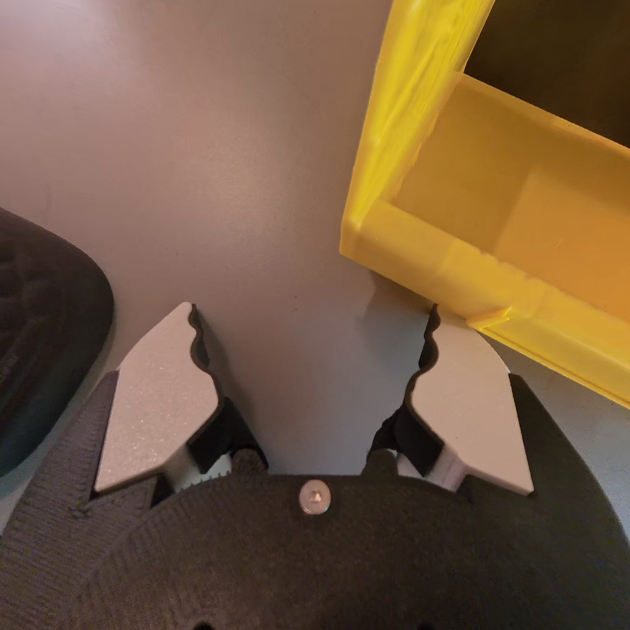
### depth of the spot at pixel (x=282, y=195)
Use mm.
Approximately 153 millimetres.

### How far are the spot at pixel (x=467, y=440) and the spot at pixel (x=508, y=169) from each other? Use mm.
approx 161 millimetres

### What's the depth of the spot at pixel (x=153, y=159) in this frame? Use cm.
Estimated at 15.6 centimetres.

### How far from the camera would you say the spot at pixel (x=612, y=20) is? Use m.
Approximately 0.117 metres.

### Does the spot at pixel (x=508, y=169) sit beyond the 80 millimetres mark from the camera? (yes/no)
Yes

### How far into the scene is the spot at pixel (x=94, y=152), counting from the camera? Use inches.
Looks like 6.2 inches.

